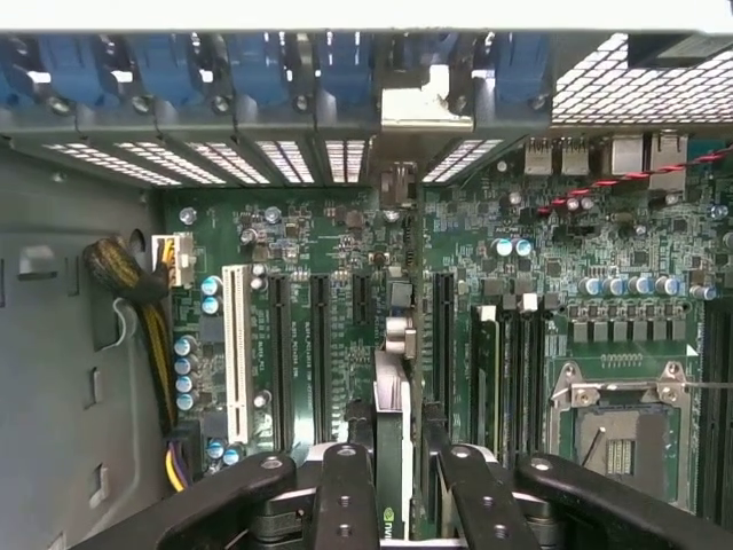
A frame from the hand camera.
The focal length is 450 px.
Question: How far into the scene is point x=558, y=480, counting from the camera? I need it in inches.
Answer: 3.7 in

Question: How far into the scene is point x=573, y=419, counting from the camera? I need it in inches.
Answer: 9.2 in

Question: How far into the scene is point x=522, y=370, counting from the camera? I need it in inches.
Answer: 9.0 in

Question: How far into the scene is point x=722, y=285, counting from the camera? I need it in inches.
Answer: 9.1 in

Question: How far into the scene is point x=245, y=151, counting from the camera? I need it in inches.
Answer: 5.5 in

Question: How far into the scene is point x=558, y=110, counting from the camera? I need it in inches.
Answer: 6.7 in

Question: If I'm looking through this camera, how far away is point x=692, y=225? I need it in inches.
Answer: 9.1 in

